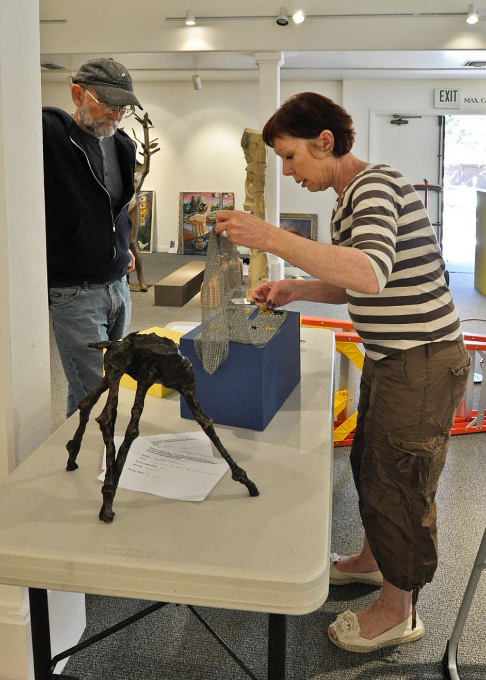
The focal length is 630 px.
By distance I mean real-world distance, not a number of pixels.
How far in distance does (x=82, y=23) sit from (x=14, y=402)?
22.7ft

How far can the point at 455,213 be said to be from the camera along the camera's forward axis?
11.1 m

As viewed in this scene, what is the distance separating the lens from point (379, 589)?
2245 mm

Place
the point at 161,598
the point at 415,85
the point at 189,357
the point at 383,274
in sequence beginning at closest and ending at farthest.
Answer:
the point at 161,598 → the point at 383,274 → the point at 189,357 → the point at 415,85

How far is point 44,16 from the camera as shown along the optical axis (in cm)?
724

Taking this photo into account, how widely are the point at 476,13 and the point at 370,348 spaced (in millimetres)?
6335

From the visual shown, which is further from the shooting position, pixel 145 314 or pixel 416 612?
pixel 145 314

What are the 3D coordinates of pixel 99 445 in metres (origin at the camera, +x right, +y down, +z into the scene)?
(-0.33, 0.24, 1.45)

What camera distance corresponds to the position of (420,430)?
5.27 feet

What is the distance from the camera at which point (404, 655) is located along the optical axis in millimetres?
1944

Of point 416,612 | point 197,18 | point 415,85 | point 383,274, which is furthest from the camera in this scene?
point 415,85

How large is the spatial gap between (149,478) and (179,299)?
5.86 metres

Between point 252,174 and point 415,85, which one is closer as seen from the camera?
point 252,174

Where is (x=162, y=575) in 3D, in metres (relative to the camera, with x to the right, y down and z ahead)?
(-0.13, 0.38, 1.01)

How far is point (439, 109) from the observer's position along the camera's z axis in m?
9.95

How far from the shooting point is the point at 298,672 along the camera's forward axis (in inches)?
73.8

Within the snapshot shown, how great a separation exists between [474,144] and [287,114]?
33.5 feet

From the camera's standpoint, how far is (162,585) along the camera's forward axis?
3.31ft

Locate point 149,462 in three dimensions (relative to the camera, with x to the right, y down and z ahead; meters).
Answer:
(-0.20, 0.26, 1.35)

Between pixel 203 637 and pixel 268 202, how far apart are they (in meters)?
5.97

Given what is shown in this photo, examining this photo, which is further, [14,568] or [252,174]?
[252,174]

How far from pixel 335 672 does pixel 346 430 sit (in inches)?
67.7

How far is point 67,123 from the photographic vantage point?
2213mm
